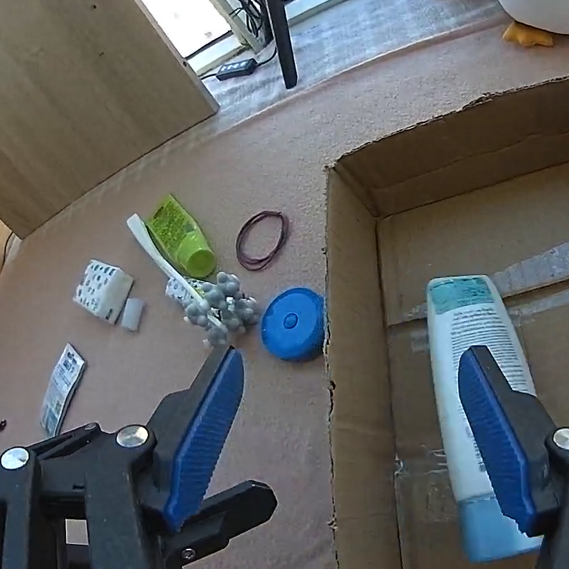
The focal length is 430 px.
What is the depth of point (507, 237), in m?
0.238
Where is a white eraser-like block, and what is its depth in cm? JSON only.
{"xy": [105, 285], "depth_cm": 37.4}
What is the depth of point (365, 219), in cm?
26.9
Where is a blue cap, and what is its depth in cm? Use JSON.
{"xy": [290, 319], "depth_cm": 27.1}
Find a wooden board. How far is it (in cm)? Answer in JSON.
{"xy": [43, 78], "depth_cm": 43.8}
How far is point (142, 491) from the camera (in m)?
0.062
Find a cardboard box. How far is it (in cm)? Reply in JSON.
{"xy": [541, 187], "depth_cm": 24.3}
